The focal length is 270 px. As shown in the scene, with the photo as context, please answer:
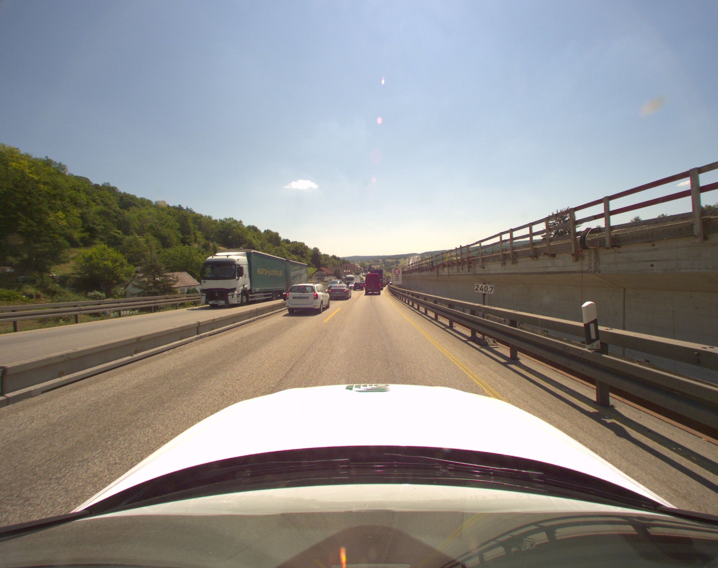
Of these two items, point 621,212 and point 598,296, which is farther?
point 598,296

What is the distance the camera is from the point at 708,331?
692 centimetres

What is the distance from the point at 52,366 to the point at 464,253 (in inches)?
817

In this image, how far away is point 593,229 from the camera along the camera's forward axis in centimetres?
884

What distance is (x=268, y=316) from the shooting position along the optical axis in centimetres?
1238

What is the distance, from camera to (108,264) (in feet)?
168

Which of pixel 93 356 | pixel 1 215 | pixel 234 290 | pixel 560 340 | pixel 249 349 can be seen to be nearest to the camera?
pixel 560 340

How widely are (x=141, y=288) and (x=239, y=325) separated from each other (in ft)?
146

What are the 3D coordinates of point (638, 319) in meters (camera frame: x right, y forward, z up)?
(8.86, 8.67, -1.17)

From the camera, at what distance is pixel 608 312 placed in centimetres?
972

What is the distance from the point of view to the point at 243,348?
6404 mm

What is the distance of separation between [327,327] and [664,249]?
31.5 ft

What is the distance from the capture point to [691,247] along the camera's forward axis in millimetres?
6400

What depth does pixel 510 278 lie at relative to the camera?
14958 millimetres

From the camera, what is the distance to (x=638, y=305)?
8662 millimetres

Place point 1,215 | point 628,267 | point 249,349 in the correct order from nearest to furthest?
point 249,349, point 628,267, point 1,215

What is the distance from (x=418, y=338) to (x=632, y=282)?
7153mm

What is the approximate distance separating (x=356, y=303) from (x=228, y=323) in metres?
11.2

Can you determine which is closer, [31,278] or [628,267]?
[628,267]

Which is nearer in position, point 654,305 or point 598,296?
point 654,305

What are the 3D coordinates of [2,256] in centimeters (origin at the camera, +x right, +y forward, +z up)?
(-6545, 4870, 453)

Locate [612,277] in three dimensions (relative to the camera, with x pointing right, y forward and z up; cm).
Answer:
(805, 870, 17)

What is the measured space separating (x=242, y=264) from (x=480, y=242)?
1618 cm
